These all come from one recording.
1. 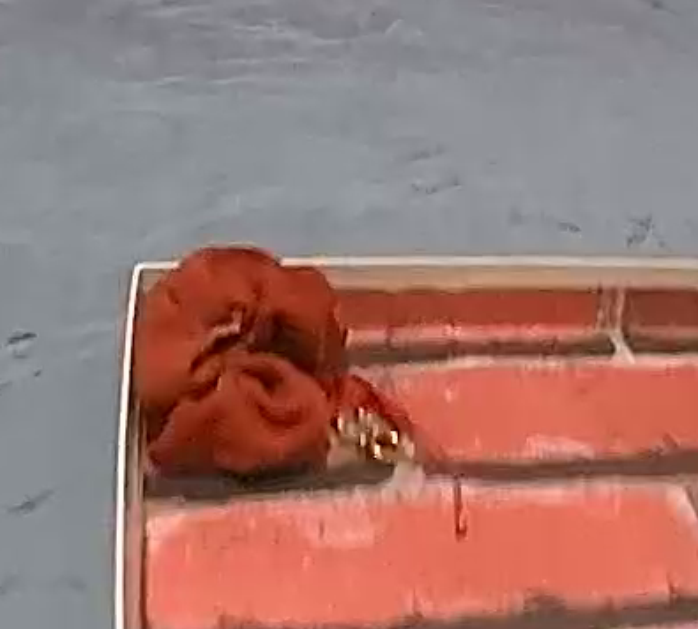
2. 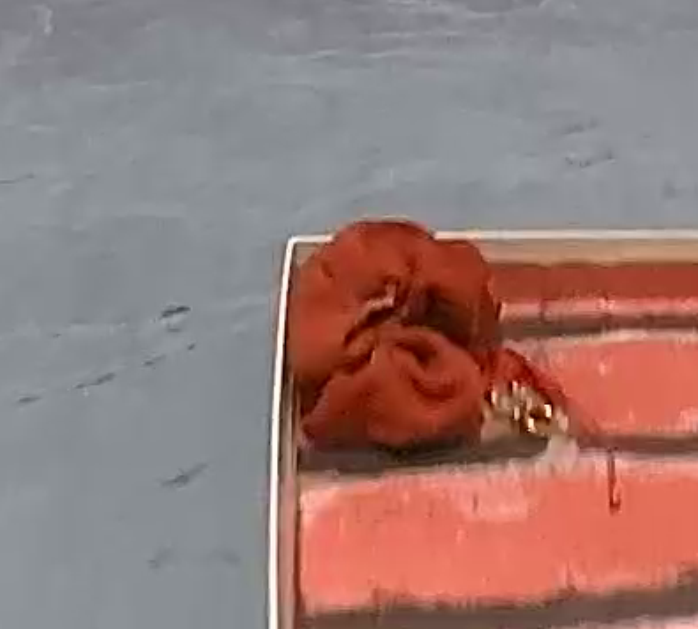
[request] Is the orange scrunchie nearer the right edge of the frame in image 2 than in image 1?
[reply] Yes.
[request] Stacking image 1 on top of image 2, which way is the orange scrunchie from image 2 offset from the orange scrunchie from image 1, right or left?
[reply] Right.
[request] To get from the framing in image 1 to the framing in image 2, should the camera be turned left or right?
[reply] Left.
